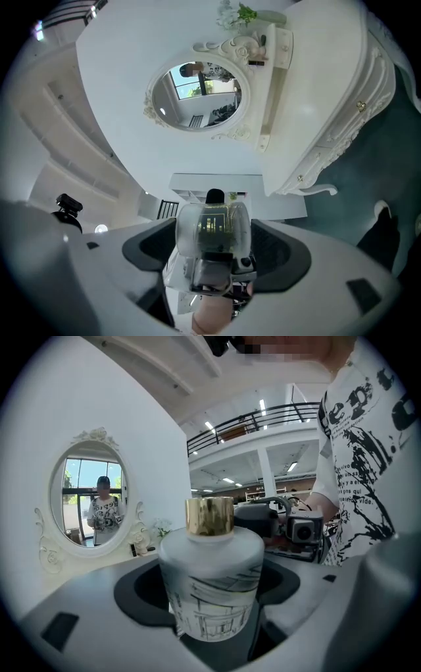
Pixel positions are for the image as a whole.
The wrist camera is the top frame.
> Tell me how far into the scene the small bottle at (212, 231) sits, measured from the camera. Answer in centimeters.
8.9cm
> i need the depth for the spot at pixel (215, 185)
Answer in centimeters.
131.0cm
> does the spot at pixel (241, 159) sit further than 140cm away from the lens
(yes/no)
no
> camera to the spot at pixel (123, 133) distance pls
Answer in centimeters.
83.6cm
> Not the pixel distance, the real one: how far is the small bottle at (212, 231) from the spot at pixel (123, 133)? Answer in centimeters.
129.1cm
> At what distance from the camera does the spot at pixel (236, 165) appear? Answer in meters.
1.127m
